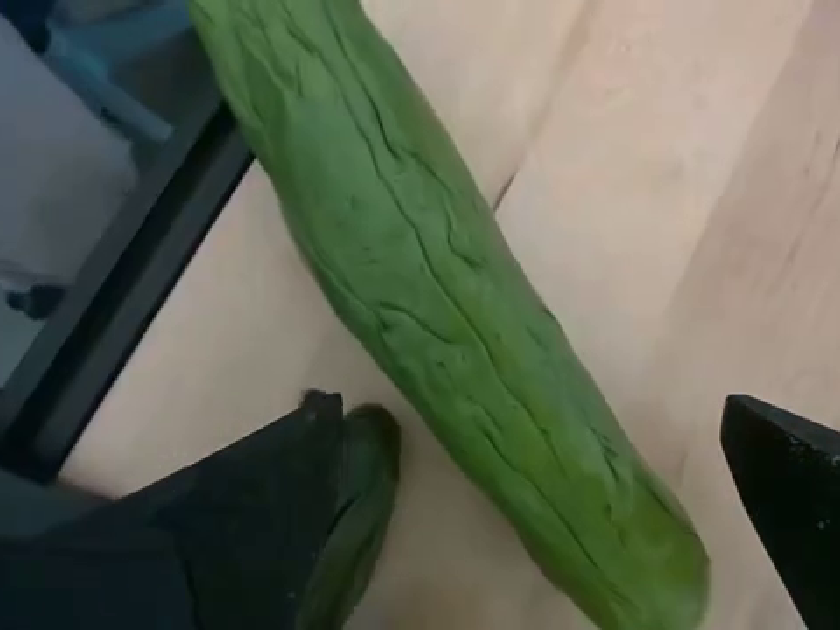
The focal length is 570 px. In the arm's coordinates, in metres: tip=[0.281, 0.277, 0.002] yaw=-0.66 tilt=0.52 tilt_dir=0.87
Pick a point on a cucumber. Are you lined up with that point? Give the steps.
Cucumber: at (443, 298)
Where the gripper would land: (544, 415)
Gap right in the picture: about -0.019 m
Gap up in the picture: about 0.019 m
Picture right, in the arm's axes = (cos(yaw), sin(yaw)) = (cos(-0.66), sin(-0.66)) = (0.790, -0.613)
Picture up, in the arm's axes = (-sin(yaw), cos(yaw)) = (0.613, 0.790)
Move = gap right * picture right + gap up * picture up = -0.019 * (0.790, -0.613) + 0.019 * (0.613, 0.790) = (-0.003, 0.027) m
Target = tip + move = (0.281, 0.277) + (-0.003, 0.027) = (0.278, 0.304) m
Distance to move = sqrt((-0.003)^2 + 0.027^2) = 0.027 m
Lined up (within 0.02 m)? 0.027 >= 0.02, so no
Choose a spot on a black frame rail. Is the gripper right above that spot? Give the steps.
Black frame rail: at (111, 333)
Where the gripper would land: (544, 415)
Gap right in the picture: about -0.091 m
Gap up in the picture: about 0.016 m
Picture right, in the arm's axes = (cos(yaw), sin(yaw)) = (cos(-0.66), sin(-0.66)) = (0.790, -0.613)
Picture up, in the arm's axes = (-sin(yaw), cos(yaw)) = (0.613, 0.790)
Move = gap right * picture right + gap up * picture up = -0.091 * (0.790, -0.613) + 0.016 * (0.613, 0.790) = (-0.062, 0.068) m
Target = tip + move = (0.281, 0.277) + (-0.062, 0.068) = (0.219, 0.345) m
Distance to move = sqrt((-0.062)^2 + 0.068^2) = 0.092 m
Lined up (within 0.02 m)? 0.092 >= 0.02, so no
